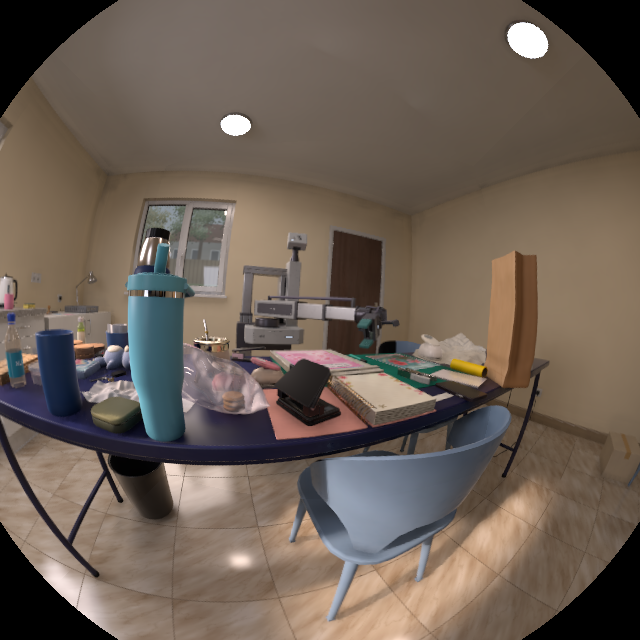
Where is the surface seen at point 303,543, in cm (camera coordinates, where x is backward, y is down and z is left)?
(-60.9, 91.3, 6.7)

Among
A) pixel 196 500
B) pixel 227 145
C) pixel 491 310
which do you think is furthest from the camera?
pixel 227 145

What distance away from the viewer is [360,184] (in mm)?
2565

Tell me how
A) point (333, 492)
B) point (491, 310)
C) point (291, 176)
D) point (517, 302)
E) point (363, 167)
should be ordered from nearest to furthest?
point (333, 492), point (517, 302), point (491, 310), point (363, 167), point (291, 176)

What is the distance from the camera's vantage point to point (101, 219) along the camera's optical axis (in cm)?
171.1

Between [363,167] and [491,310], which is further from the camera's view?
[363,167]

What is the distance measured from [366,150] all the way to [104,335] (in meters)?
3.383

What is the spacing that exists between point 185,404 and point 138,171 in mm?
3261

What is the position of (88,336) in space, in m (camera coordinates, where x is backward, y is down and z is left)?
(-1.364, 0.157, 2.207)

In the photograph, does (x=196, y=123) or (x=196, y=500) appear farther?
(x=196, y=123)

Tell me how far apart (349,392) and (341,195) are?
10.062ft

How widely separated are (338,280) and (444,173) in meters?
1.913

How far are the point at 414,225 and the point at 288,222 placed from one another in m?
2.046

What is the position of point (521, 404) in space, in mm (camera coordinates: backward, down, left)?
(-1577, 869, -2072)

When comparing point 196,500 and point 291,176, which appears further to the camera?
point 291,176

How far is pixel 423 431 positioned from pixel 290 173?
2882mm

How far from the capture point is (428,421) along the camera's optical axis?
0.377m

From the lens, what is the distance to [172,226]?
3.516 m

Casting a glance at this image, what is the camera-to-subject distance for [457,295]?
2533mm

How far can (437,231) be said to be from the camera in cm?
280.8

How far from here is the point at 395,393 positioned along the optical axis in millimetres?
416

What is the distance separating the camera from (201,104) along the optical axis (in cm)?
108.5

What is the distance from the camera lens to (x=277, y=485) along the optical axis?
38.58 inches
